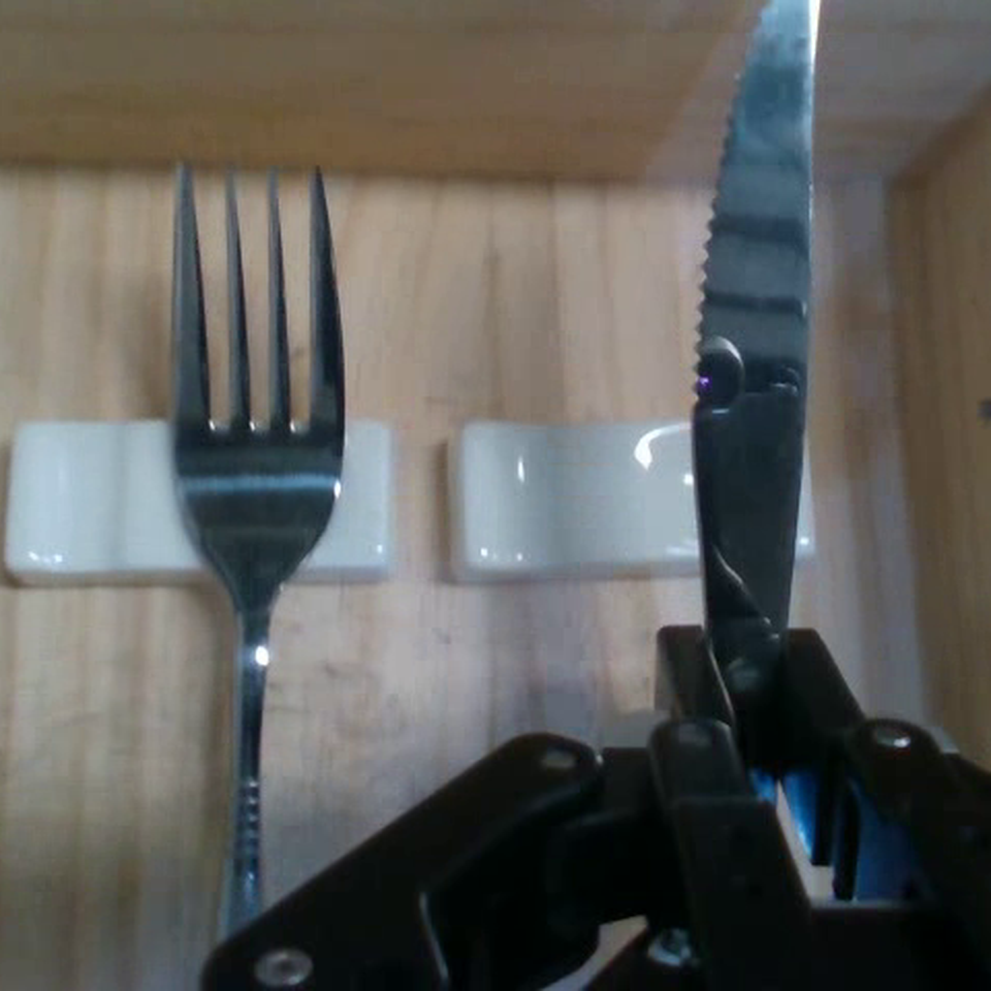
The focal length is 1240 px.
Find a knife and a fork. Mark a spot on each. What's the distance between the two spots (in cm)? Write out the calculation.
Knife: at (754, 325), depth: about 17.7 cm
Fork: at (254, 486), depth: about 24.6 cm
Gap in the image plane: about 8.8 cm
Depth gap = 24.6 - 17.7 = 6.9 cm
Distance = sqrt(gap in the image plane^2 + depth gap^2) = sqrt(8.8^2 + 6.9^2) = 11.2 cm
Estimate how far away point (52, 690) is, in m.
0.26
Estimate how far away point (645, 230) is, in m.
0.29
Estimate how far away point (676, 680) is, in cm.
16.9
